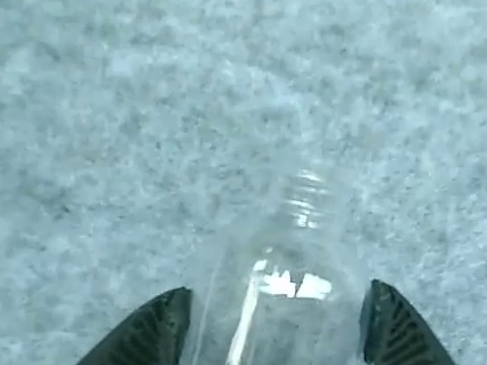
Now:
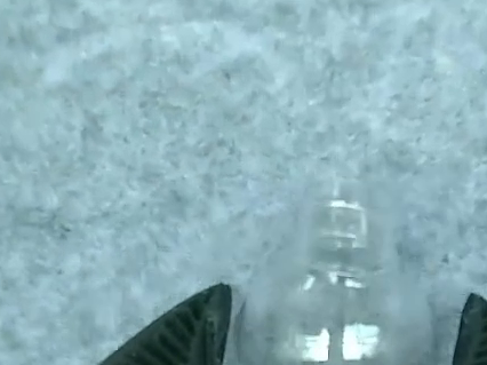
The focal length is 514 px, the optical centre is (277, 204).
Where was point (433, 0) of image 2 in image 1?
[434, 116]
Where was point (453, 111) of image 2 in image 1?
[424, 203]
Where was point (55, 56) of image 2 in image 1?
[124, 54]
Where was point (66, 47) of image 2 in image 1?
[138, 49]
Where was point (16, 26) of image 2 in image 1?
[101, 18]
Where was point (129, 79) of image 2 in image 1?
[182, 95]
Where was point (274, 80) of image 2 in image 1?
[301, 135]
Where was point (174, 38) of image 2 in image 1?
[232, 74]
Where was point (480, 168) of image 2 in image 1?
[430, 254]
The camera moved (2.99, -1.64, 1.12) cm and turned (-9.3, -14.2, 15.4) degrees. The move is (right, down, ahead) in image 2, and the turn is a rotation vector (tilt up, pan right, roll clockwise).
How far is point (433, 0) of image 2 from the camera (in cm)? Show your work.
Match in image 1: (434, 116)
Lens distortion: small
With the camera's turn undone = (434, 116) rotated by (9.3, 14.2, -15.4) degrees = (552, -53)
Disparity in x = 552 − 433 = 119 px
Pixels from centre = 552 − 277 = 275 px
Depth = (focal length × move right − pixels from centre × move ahead) / disparity = (514 × 2.99 − 275 × 1.12) / 119 = (1536.86 − 308) / 119 = 1228.86 / 119 = 10.3 cm
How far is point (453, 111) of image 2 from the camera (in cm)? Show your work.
Match in image 1: (424, 203)
Lens distortion: small
With the camera's turn undone = (424, 203) rotated by (9.3, 14.2, -15.4) degrees = (561, 51)
Disparity in x = 561 − 453 = 108 px
Pixels from centre = 561 − 277 = 284 px
Depth = (focal length × move right − pixels from centre × move ahead) / disparity = (514 × 2.99 − 284 × 1.12) / 108 = (1536.86 − 318.08) / 108 = 1218.78 / 108 = 11.3 cm
